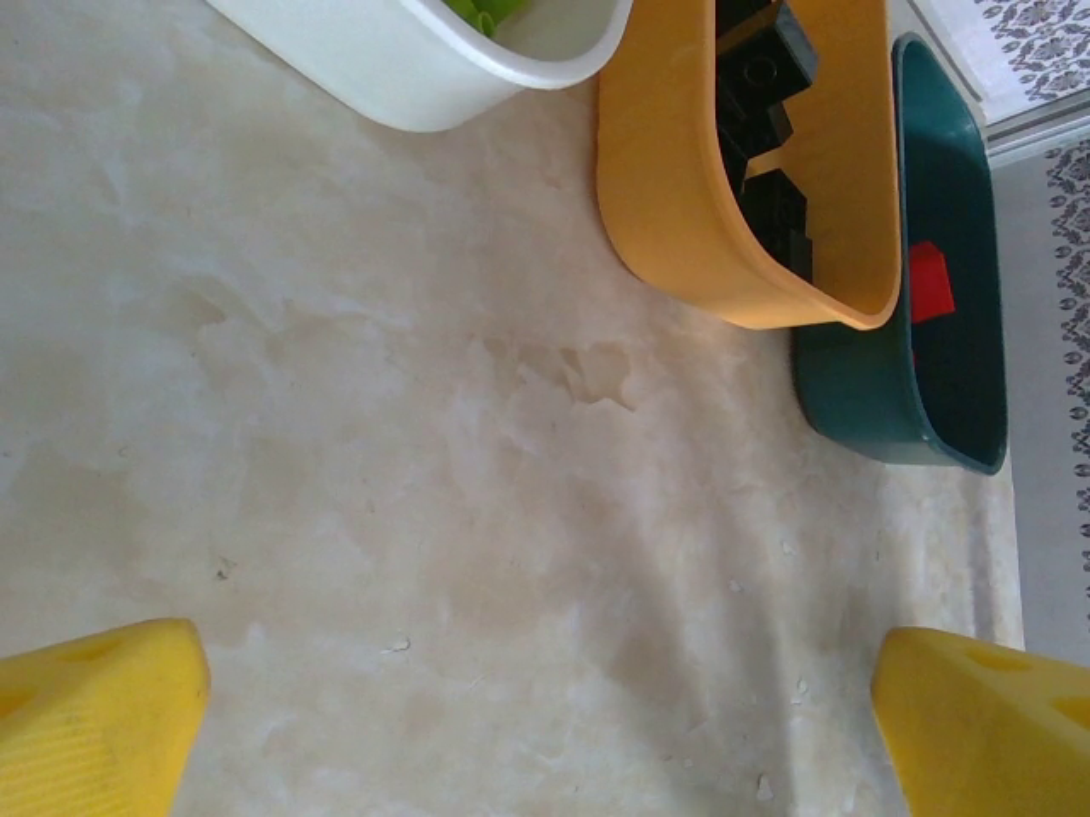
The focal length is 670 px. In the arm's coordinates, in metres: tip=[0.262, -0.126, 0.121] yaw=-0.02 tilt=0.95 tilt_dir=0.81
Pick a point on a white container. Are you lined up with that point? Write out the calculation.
White container: at (406, 63)
Spot straight below the gripper: (249, 602)
Error right in the image ≈ 0.011 m
Error up in the image ≈ 0.136 m
Image right, in the arm's axes = (cos(yaw), sin(yaw)) = (cos(-0.02), sin(-0.02)) = (1.000, -0.020)
Image up, in the arm's axes = (-sin(yaw), cos(yaw)) = (0.020, 1.000)
Move = error right × image right + error up × image up = 0.011 × (1.000, -0.020) + 0.136 × (0.020, 1.000) = (0.014, 0.136) m
Goal = tip + move = (0.262, -0.126) + (0.014, 0.136) = (0.276, 0.010) m
Distance to move = √(0.014² + 0.136²) = 0.137 m
Lined up (within 0.02 m)? 0.137 ≥ 0.02, so no
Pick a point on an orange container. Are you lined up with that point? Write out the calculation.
Orange container: at (675, 225)
Spot straight below the gripper: (249, 602)
Error right in the image ≈ 0.125 m
Error up in the image ≈ 0.130 m
Image right, in the arm's axes = (cos(yaw), sin(yaw)) = (cos(-0.02), sin(-0.02)) = (1.000, -0.020)
Image up, in the arm's axes = (-sin(yaw), cos(yaw)) = (0.020, 1.000)
Move = error right × image right + error up × image up = 0.125 × (1.000, -0.020) + 0.130 × (0.020, 1.000) = (0.128, 0.128) m
Goal = tip + move = (0.262, -0.126) + (0.128, 0.128) = (0.390, 0.002) m
Distance to move = √(0.128² + 0.128²) = 0.181 m
Lined up (within 0.02 m)? 0.181 ≥ 0.02, so no
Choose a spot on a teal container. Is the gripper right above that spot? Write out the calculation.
Teal container: at (898, 412)
Spot straight below the gripper: (249, 602)
Error right in the image ≈ 0.283 m
Error up in the image ≈ 0.079 m
Image right, in the arm's axes = (cos(yaw), sin(yaw)) = (cos(-0.02), sin(-0.02)) = (1.000, -0.020)
Image up, in the arm's axes = (-sin(yaw), cos(yaw)) = (0.020, 1.000)
Move = error right × image right + error up × image up = 0.283 × (1.000, -0.020) + 0.079 × (0.020, 1.000) = (0.285, 0.073) m
Goal = tip + move = (0.262, -0.126) + (0.285, 0.073) = (0.547, -0.053) m
Distance to move = √(0.285² + 0.073²) = 0.294 m
Lined up (within 0.02 m)? 0.294 ≥ 0.02, so no
